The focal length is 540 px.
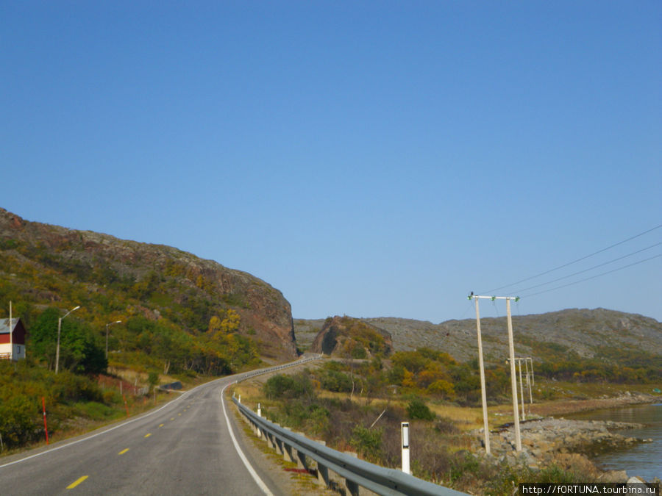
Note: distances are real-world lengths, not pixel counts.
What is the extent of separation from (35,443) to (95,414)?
1696 centimetres

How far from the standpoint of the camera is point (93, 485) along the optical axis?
1009 centimetres

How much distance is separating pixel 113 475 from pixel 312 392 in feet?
137

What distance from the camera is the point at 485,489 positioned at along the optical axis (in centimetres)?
1203

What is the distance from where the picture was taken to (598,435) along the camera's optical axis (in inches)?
1951

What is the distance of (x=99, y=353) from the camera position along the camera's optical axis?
59906mm

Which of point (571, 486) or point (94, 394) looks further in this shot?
point (94, 394)

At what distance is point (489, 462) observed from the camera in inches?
980

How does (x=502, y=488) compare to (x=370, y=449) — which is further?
(x=370, y=449)

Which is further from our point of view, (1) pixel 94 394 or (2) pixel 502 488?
(1) pixel 94 394

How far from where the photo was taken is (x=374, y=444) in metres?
18.8

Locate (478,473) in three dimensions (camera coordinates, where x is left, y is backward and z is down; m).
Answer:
(-4.86, -17.83, 7.44)

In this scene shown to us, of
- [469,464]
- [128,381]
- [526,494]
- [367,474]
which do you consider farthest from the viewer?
[128,381]

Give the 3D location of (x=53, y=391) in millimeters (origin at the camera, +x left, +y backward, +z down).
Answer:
(19844, -38656, 10251)

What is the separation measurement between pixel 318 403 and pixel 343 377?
38323mm

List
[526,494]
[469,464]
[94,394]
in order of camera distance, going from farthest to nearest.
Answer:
[94,394] → [469,464] → [526,494]

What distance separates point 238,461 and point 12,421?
1589 cm

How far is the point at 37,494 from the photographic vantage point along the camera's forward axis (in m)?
9.32

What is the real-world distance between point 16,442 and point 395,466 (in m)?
18.1

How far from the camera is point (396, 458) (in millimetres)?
18578

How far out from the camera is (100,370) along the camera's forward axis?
198ft

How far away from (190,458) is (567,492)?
8.91m

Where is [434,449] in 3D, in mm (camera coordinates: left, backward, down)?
(-4386, -22953, 8553)
